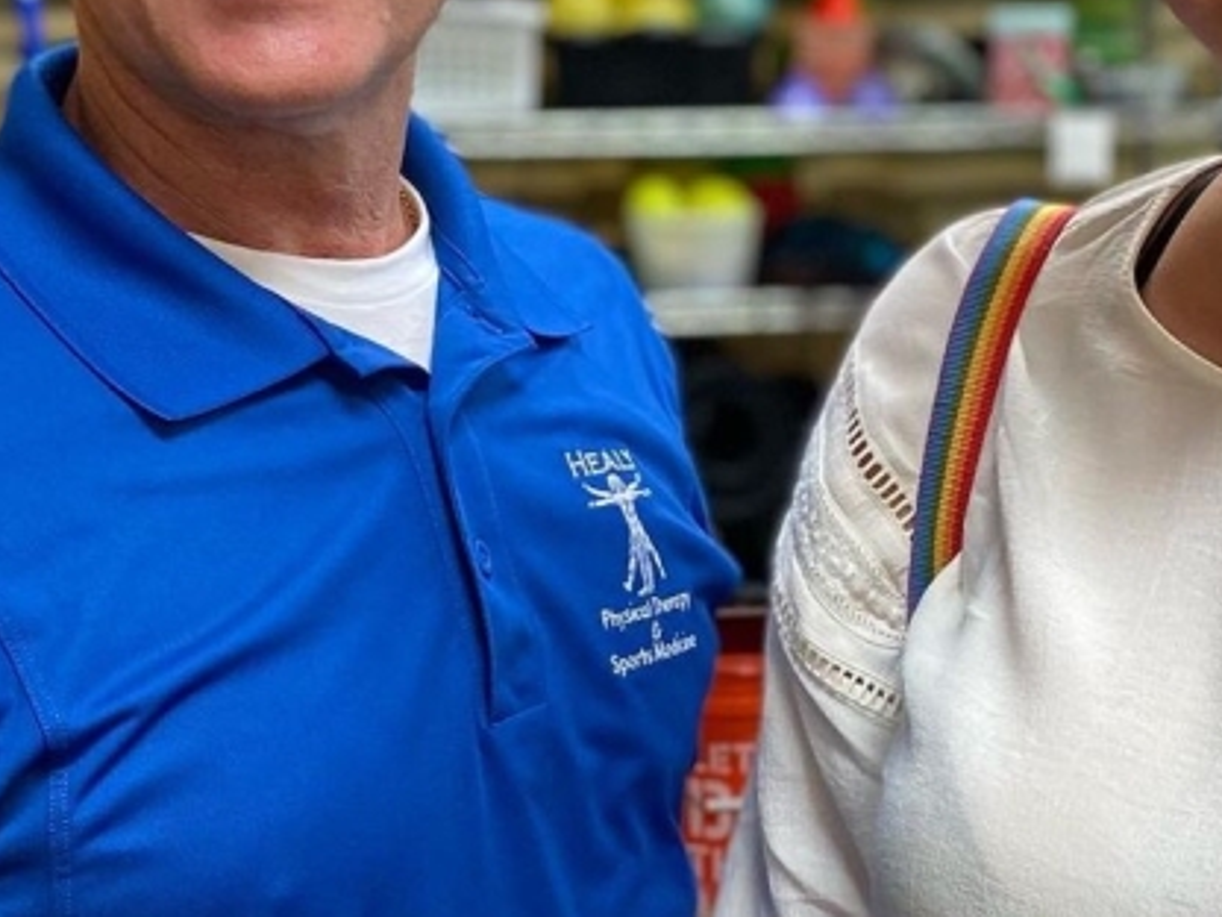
viewer distance to the polo shirt collar (feet): 4.2
viewer distance to the rainbow striped bag strap at 976,383 (feet): 4.1
viewer distance to the spot at pixel 86,457 (feet): 4.0
viewer distance to the spot at pixel 665,683 (feet): 4.6
viewer distance to the spot at pixel 635,677 (feet): 4.5
